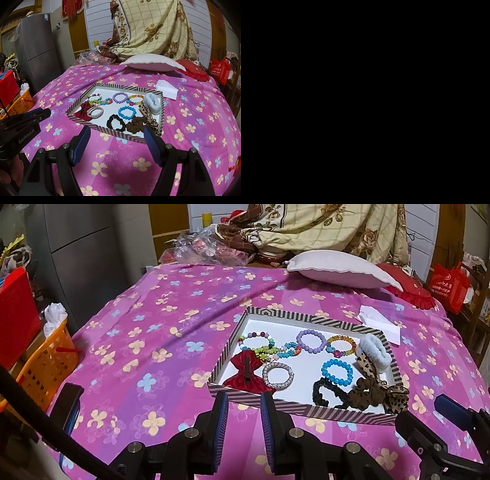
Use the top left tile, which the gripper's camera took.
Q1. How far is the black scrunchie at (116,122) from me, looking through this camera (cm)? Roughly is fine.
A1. 30 cm

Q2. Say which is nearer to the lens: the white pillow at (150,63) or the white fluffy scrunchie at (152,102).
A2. the white fluffy scrunchie

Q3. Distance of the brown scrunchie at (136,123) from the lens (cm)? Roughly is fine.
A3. 27 cm

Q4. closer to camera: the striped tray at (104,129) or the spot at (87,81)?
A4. the striped tray at (104,129)

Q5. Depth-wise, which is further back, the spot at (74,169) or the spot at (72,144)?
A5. the spot at (74,169)

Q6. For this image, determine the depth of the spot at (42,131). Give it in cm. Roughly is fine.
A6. 29 cm

